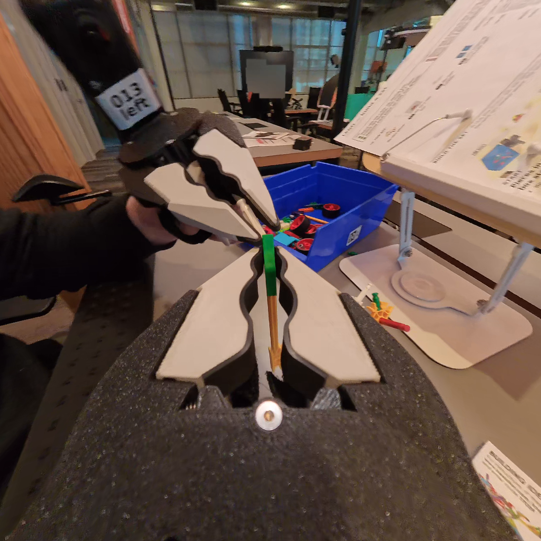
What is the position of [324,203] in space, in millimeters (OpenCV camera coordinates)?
(142, -176, 599)

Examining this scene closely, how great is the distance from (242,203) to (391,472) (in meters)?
0.12

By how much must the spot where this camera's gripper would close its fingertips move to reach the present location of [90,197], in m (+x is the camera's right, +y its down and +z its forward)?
(-0.430, -0.159, 0.389)

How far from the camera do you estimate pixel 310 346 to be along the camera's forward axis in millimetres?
72

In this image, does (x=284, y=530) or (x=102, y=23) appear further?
(x=102, y=23)

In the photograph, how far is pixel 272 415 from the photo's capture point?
53 mm

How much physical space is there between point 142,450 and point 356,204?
57.2cm

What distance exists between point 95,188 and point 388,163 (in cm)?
388.4

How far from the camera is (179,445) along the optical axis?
0.05 m

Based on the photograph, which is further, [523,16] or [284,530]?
[523,16]

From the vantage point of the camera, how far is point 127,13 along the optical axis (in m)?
3.56

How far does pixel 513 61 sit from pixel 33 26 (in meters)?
0.43

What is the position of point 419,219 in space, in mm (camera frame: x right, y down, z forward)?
(355, -120, 539)

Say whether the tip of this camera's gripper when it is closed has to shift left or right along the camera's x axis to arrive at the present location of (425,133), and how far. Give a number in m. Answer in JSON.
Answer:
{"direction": "right", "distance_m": 0.198}

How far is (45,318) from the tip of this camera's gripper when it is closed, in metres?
1.76

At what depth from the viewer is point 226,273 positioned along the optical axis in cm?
10.5

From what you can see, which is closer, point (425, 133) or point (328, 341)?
point (328, 341)

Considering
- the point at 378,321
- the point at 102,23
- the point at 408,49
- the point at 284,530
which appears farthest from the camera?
the point at 408,49

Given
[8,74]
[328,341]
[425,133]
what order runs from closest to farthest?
[328,341]
[425,133]
[8,74]

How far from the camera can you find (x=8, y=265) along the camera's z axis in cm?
28.9

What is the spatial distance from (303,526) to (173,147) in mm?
202

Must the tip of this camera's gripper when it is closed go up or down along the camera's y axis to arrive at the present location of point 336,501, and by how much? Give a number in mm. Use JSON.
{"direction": "down", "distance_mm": 55}

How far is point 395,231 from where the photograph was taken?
1.634 feet

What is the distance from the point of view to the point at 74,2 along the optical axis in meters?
0.12

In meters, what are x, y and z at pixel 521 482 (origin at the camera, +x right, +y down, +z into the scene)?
(0.200, 0.169, 0.181)

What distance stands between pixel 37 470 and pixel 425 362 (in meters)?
0.38

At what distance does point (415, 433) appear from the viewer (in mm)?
52
